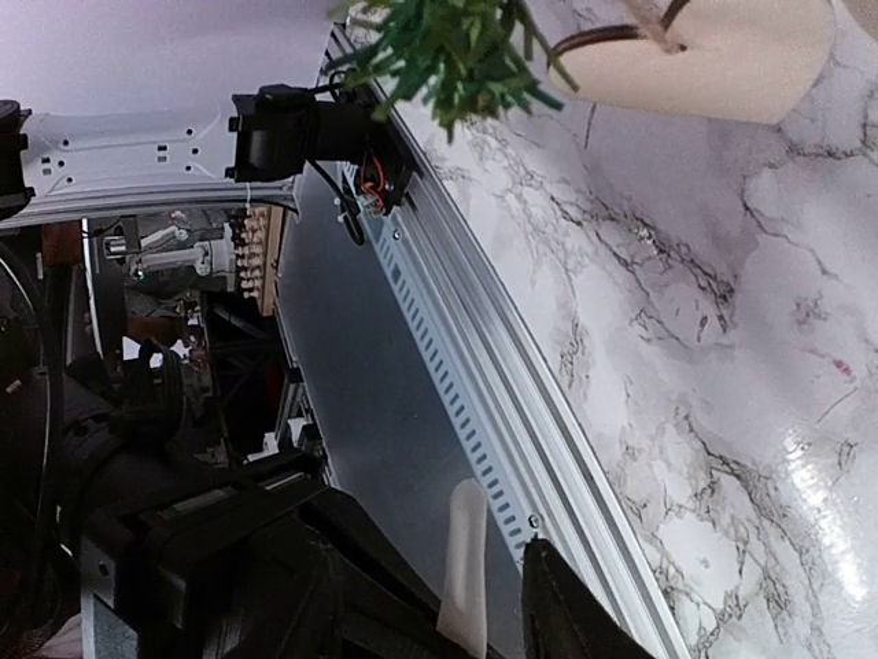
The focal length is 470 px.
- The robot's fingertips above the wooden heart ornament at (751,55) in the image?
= no
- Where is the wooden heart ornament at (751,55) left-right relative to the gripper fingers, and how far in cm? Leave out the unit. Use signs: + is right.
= 7.2
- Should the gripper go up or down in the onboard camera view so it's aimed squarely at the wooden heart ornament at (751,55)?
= up
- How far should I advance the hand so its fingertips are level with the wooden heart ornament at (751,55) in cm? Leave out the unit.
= 3.4
